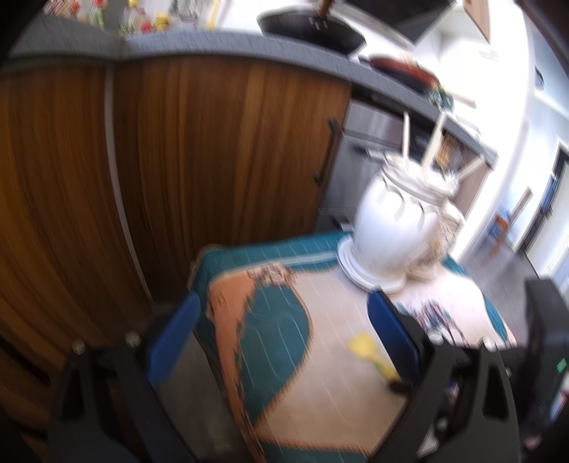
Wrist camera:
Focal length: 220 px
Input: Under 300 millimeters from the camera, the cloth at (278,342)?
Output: yes
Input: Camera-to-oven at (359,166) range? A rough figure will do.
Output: 505 millimeters
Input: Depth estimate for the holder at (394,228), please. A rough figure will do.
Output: 188 millimeters
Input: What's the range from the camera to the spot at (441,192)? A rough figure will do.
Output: 158 millimeters
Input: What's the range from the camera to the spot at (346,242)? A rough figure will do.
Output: 284 millimeters
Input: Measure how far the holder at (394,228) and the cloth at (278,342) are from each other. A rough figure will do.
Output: 151 millimeters
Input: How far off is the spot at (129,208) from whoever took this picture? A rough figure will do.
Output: 382 millimeters
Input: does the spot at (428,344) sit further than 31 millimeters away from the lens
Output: yes
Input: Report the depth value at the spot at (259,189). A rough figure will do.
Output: 461 millimeters
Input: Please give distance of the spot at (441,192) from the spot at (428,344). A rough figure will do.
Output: 154 millimeters
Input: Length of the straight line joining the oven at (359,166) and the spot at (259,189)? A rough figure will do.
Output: 255 millimeters
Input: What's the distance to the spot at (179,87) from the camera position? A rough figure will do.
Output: 281 millimeters
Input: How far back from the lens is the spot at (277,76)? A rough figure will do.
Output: 322 millimeters
